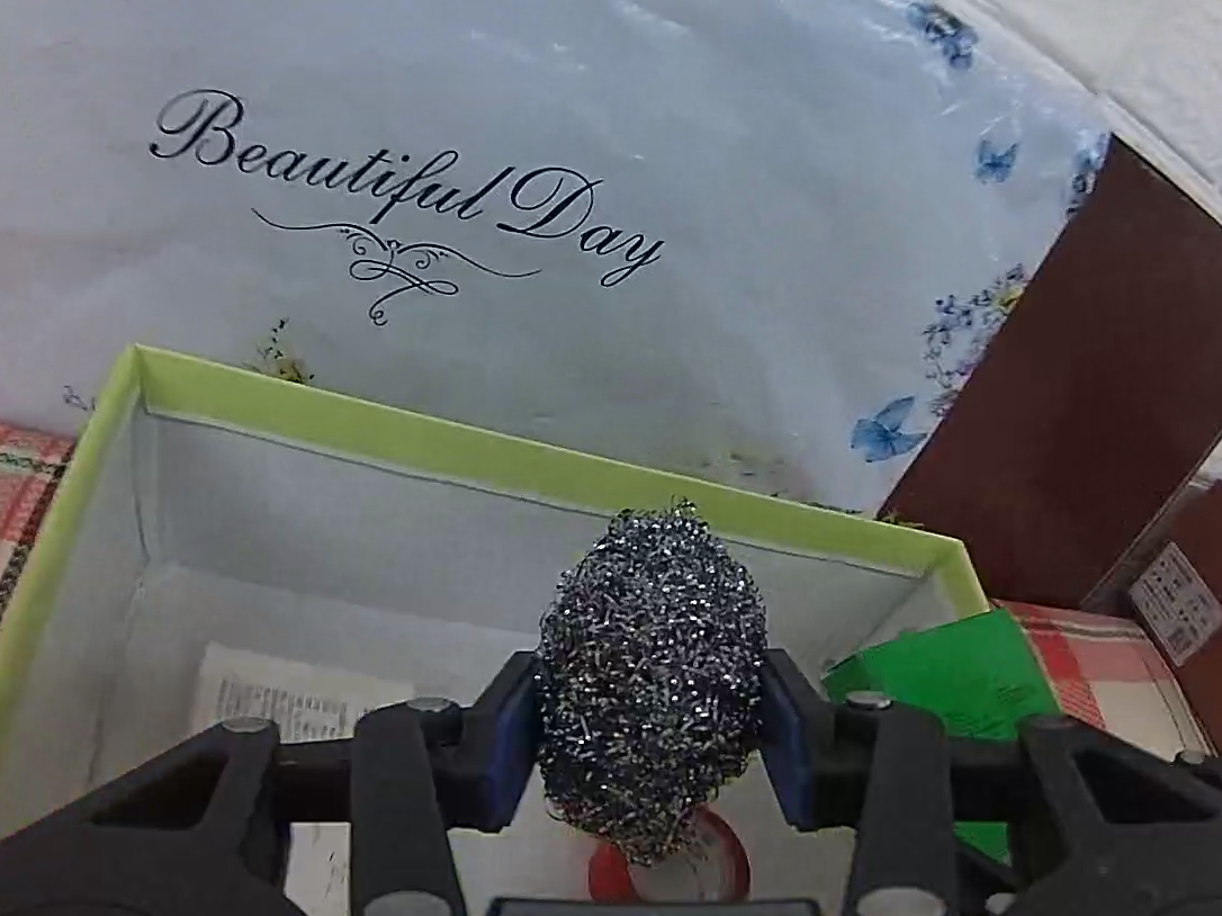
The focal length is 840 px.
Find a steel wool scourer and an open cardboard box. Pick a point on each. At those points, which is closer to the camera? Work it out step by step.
Steel wool scourer: at (653, 683), depth ≈ 12.9 cm
Open cardboard box: at (485, 442), depth ≈ 22.4 cm
Depths: 12.9 < 22.4
Closer: steel wool scourer
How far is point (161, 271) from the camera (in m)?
0.240
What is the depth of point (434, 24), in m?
0.210
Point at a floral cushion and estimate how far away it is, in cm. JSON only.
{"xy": [396, 77], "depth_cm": 21.8}
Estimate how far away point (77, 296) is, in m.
0.237
